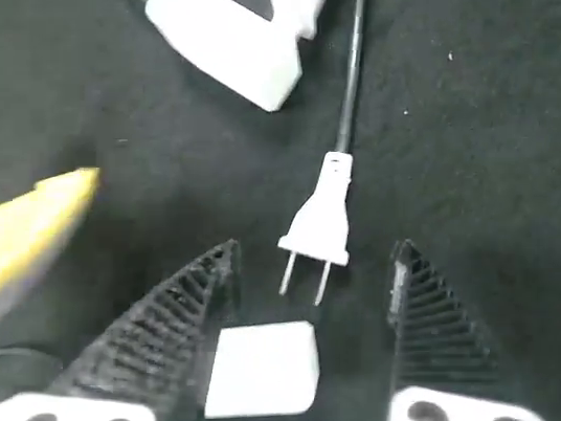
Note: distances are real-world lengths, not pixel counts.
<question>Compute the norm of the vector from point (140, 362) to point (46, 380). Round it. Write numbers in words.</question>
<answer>Thirteen centimetres.</answer>
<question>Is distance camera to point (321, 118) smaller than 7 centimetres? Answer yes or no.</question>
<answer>No.</answer>
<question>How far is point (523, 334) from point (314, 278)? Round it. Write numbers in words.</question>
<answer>Seven centimetres.</answer>
